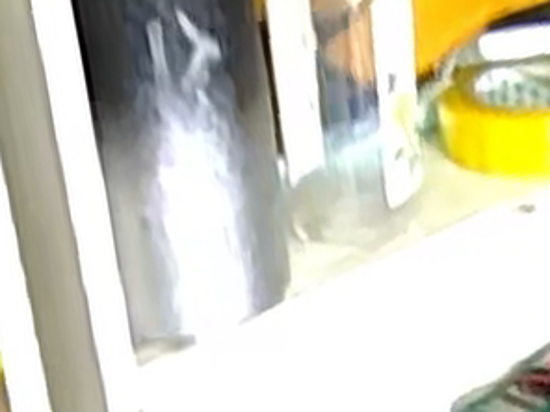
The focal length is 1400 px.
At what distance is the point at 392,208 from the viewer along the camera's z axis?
0.863m

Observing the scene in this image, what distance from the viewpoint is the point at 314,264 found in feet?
2.903

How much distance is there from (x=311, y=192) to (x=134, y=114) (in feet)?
0.682

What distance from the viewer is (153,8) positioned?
698 mm

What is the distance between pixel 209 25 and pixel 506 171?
0.323 meters

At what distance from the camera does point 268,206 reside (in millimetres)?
792

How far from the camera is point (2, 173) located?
673 mm

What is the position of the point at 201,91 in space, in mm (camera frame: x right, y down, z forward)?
(-37, -59, 723)

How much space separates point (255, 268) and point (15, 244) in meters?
0.162

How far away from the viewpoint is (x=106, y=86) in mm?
706

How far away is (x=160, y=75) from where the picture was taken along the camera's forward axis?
0.713 meters

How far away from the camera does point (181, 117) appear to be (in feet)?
2.390

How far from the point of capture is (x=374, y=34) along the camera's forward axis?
2.662 ft

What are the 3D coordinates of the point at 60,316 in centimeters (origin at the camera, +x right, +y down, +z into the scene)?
(-11.2, 5.8, 74.8)

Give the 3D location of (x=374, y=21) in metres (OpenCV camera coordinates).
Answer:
(0.058, -0.107, 0.810)
